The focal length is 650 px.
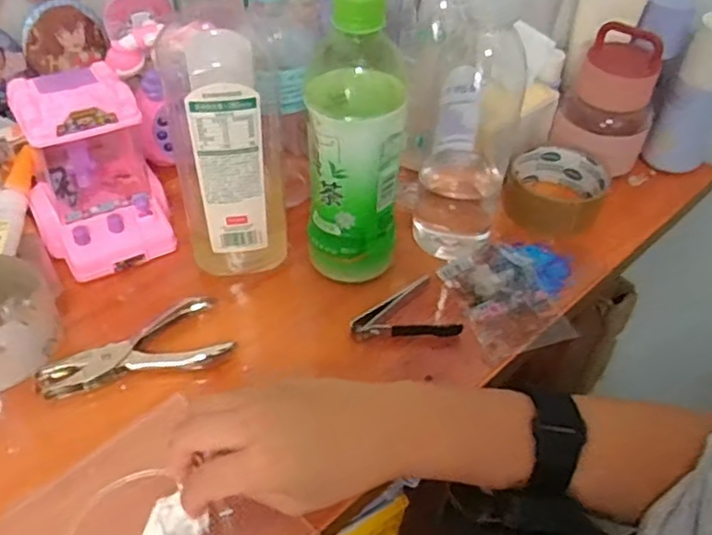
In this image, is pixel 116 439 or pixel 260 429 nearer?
pixel 260 429

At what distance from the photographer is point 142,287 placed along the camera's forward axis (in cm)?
49.7

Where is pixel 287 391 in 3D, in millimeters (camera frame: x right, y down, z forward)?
(-36, 65, 340)

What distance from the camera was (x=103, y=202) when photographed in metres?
0.50

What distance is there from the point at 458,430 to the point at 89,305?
0.970 feet

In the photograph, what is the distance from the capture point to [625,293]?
69.9 centimetres

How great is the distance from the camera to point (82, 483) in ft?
1.24

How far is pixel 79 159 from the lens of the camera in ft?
1.54

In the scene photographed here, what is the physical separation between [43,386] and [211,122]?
0.20 m

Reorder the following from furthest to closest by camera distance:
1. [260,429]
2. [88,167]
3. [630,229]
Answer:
1. [630,229]
2. [88,167]
3. [260,429]

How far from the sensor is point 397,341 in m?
0.47

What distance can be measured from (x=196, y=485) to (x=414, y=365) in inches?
7.21

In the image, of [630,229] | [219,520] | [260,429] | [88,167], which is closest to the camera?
[260,429]

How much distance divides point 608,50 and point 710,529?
0.36 m

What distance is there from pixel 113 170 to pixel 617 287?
1.719 ft

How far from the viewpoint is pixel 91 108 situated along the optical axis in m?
0.44

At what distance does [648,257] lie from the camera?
75.5cm

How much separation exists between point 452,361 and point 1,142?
0.39 meters

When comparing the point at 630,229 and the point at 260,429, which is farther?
the point at 630,229

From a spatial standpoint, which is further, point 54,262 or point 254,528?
point 54,262

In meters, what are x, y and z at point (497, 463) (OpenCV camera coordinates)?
(0.072, 0.100, 0.332)

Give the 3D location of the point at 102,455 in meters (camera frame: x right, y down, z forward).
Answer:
(-0.153, 0.113, 0.389)

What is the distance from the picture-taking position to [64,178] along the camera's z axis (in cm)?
49.1
